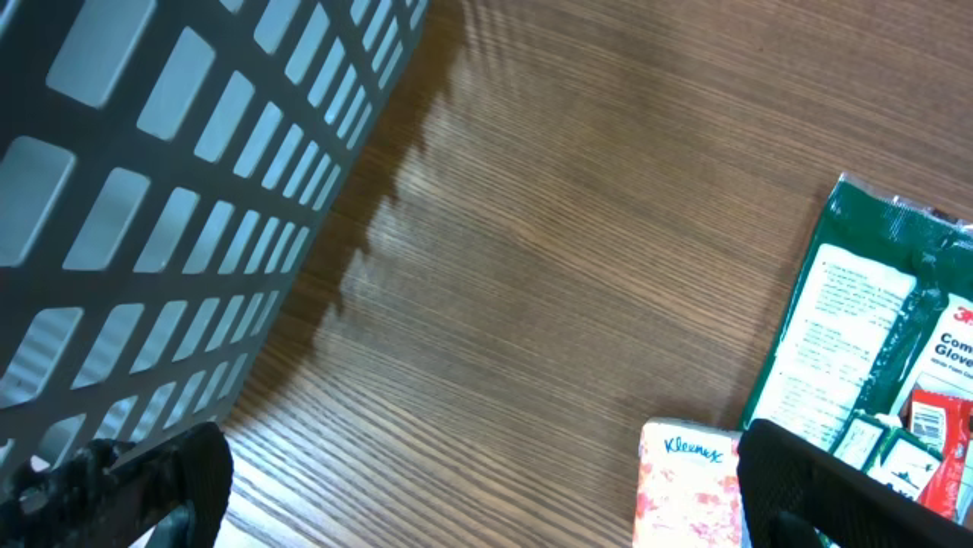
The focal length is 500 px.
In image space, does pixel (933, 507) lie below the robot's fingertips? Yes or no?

Yes.

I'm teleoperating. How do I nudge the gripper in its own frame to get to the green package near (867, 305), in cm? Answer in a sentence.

You'd move 21.6 centimeters right, 6.5 centimeters down and 17.2 centimeters forward.

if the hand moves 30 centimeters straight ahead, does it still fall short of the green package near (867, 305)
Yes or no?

no

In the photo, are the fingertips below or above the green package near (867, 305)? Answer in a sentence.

In the photo, the fingertips are below the green package near (867, 305).

